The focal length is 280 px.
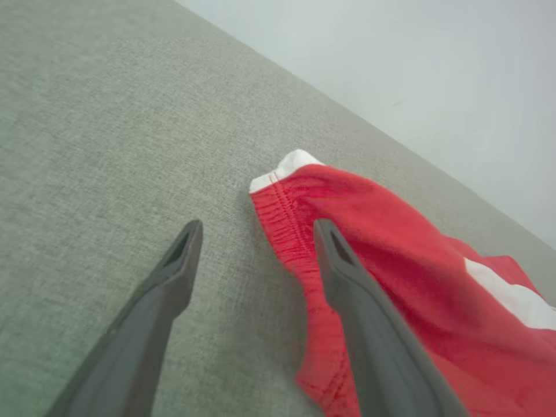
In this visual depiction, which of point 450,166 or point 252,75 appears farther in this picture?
point 450,166

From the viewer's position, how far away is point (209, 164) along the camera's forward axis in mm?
165

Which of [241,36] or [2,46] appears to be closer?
[2,46]

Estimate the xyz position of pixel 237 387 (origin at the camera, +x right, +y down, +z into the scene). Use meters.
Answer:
(-0.017, 0.075, 0.111)

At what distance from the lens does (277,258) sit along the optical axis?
0.487ft

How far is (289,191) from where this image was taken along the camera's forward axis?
0.144 metres

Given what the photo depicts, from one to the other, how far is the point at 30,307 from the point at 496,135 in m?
0.679

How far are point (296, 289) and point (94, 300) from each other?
0.095m

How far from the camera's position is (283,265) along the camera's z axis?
15.1 centimetres

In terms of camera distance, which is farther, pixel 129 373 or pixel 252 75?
pixel 252 75

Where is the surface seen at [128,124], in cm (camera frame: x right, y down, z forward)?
(-8.3, -4.7, 15.1)

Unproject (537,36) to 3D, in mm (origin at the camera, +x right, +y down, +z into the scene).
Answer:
(381, -253, 425)

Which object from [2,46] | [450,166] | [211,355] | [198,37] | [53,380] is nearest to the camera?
[53,380]

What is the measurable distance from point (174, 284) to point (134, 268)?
5.0 cm

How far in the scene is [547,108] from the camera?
0.492 meters

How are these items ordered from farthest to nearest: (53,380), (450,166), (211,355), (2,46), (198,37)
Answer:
1. (450,166)
2. (198,37)
3. (2,46)
4. (211,355)
5. (53,380)

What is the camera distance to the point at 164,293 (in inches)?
2.83

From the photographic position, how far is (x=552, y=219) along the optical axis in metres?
0.646

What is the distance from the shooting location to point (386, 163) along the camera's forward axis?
1.003 feet

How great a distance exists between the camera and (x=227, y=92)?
220mm

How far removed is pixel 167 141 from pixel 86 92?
0.169ft

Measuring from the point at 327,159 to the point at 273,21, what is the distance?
0.329 metres

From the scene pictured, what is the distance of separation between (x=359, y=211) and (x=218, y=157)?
0.295 ft
